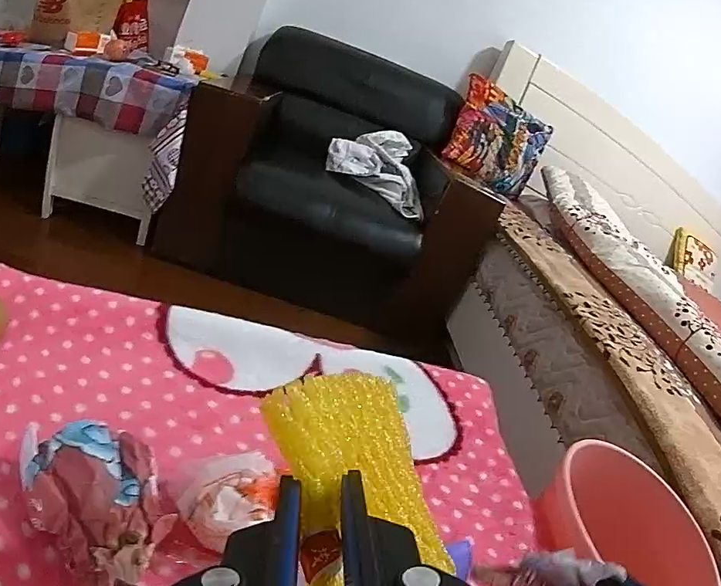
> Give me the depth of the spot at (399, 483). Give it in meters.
Roughly 0.131 m from the viewpoint.
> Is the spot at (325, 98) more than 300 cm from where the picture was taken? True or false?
False.
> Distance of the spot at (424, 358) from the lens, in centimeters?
About 142.6 cm.
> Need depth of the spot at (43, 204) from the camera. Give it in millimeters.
It's 1252 mm away.
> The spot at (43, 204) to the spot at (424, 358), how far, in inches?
Best guess: 51.2 in.
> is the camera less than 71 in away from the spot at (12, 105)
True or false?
True.
